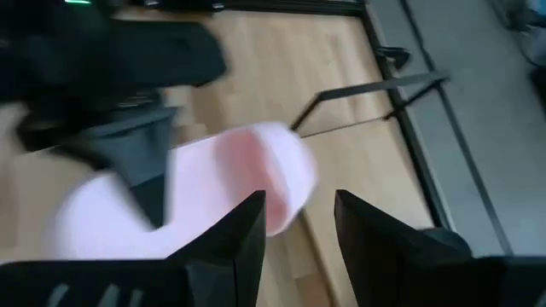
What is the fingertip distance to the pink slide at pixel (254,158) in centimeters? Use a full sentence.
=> The straight-line distance between the gripper tips and the pink slide at pixel (254,158) is 10.3 cm.
